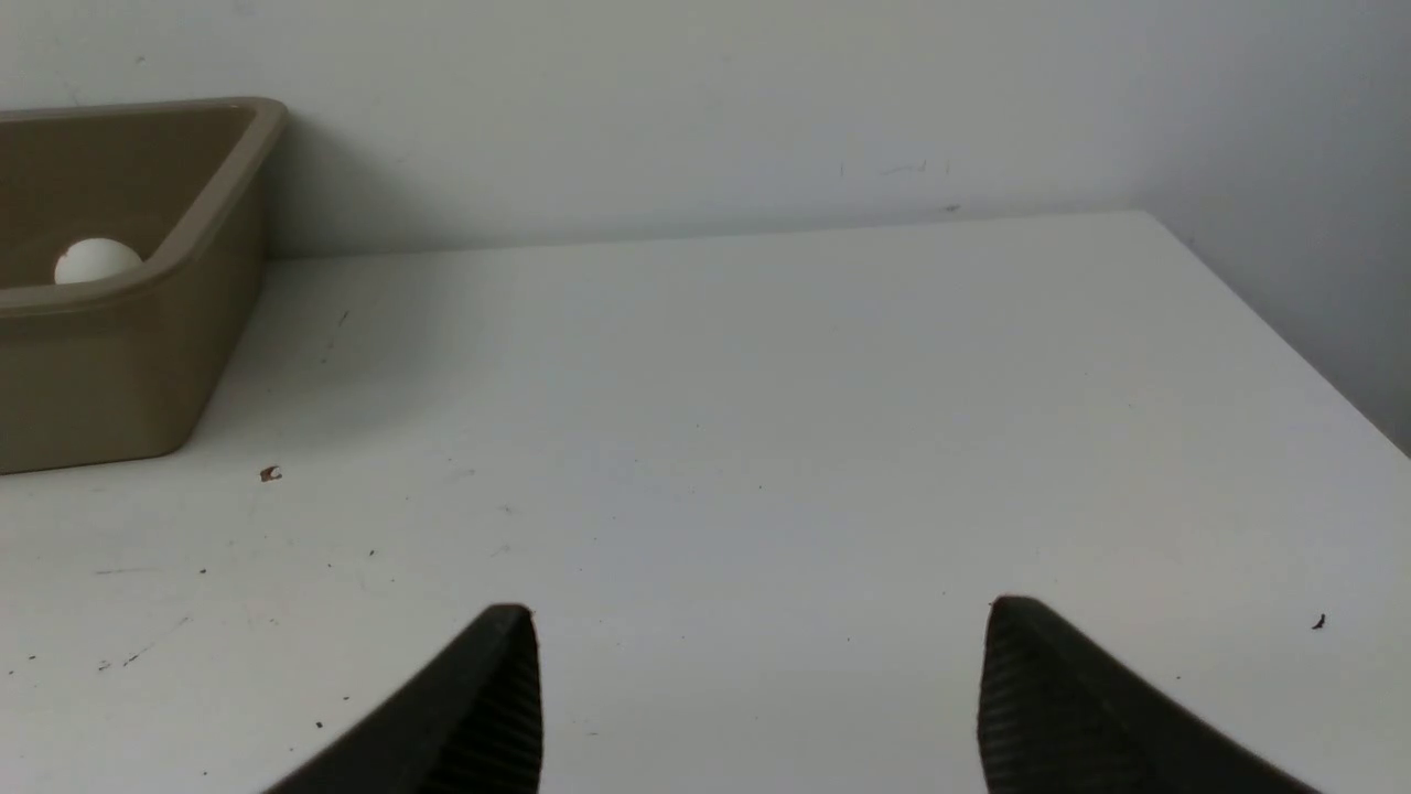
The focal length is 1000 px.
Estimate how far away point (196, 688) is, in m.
0.32
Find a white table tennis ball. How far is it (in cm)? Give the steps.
Pixel: (95, 257)
Endpoints: (55, 264), (136, 253)
Size in pixels = √((136 - 55)² + (264 - 253)²) = 82 px
Physical size ≈ 3.9 cm
Distance = focal length · physical size / size in pixels = 1000 · 3.9 / 82 = 47.6 cm
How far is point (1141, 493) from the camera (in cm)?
38.0
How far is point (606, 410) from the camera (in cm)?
44.3
